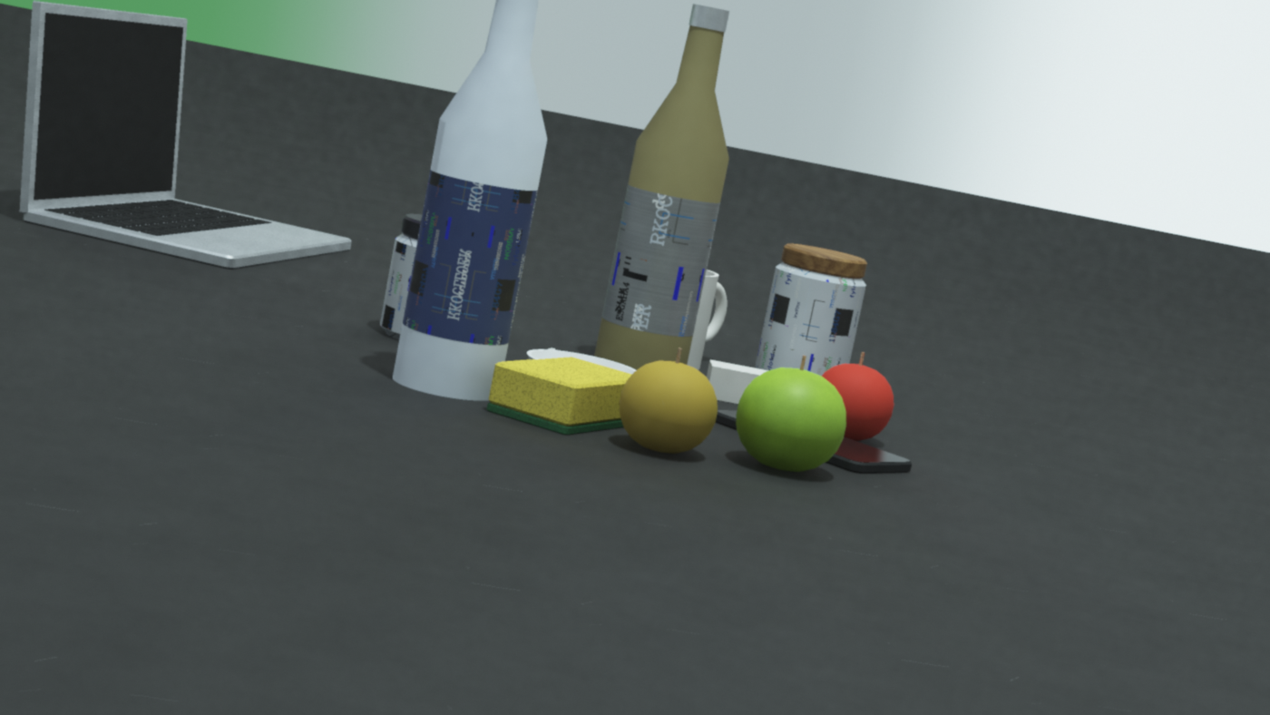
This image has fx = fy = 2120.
Q: From the camera, how far is the sponge at (x=558, y=394)?
A: ~1.42 m.
Q: I'd like to know which is nearer the camera: the laptop at (x=128, y=143) or the jar at (x=812, y=309).
A: The jar.
Q: Of the surface at (x=438, y=243) and the bottle at (x=669, y=211), which is a longer way from the camera?
A: The bottle at (x=669, y=211).
